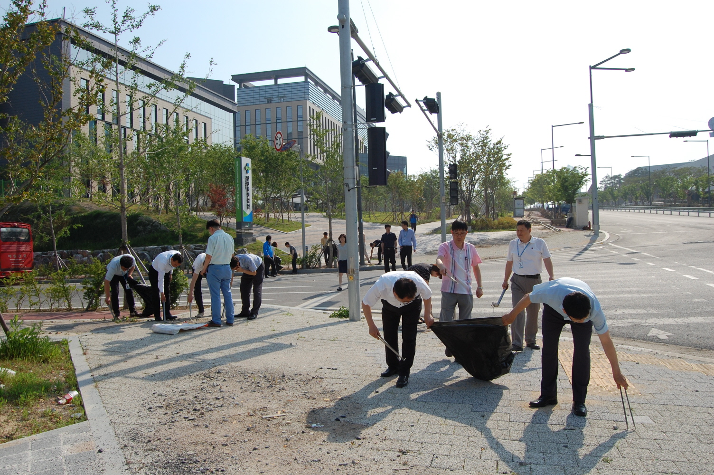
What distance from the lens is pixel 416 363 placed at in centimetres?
587

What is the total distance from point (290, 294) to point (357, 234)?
17.9ft

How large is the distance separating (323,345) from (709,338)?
18.3ft

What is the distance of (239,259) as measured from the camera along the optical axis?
347 inches

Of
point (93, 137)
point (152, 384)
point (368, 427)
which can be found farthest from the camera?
point (93, 137)

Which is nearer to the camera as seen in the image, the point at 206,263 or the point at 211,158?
the point at 206,263

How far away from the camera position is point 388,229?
15.5 metres

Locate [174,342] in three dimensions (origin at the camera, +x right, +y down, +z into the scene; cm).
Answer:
(-264, 151, 704)

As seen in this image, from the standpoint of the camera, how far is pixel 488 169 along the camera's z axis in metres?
34.6

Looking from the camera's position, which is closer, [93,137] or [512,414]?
[512,414]

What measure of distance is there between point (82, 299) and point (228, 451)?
32.6 feet

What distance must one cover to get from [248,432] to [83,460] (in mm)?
1171

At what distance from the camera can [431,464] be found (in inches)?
131

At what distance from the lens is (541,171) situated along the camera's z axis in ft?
241

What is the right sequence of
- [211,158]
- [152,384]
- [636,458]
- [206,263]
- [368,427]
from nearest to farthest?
[636,458] → [368,427] → [152,384] → [206,263] → [211,158]

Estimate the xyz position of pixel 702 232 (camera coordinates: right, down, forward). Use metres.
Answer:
(18.27, -0.26, 25.77)

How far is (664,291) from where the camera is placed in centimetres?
1052

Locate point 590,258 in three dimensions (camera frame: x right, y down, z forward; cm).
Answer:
(871, 77, 1817)

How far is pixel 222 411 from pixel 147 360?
7.15 feet

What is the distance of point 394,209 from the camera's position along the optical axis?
58.4m

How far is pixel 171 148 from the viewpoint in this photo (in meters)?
18.3

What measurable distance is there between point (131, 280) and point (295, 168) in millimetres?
32951
